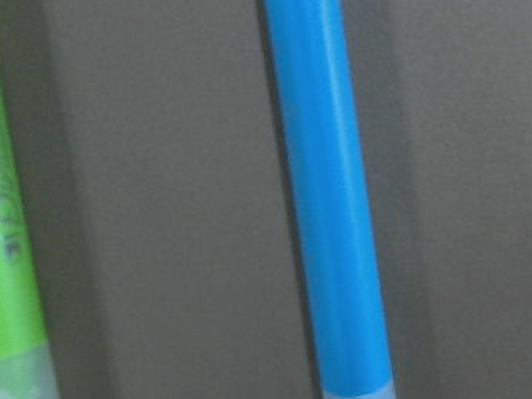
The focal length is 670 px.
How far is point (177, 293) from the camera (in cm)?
14.9
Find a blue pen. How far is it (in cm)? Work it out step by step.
Position in the image: (324, 210)
Endpoints: (295, 221), (369, 211)
Size in pixels = √((369 - 295)² + (221 - 211)²) = 75 px
Physical size ≈ 1.6 cm
Depth = focal length × physical size / size in pixels = 670 × 1.6 / 75 = 14.3 cm
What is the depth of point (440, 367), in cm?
15.2
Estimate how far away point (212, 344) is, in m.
0.150
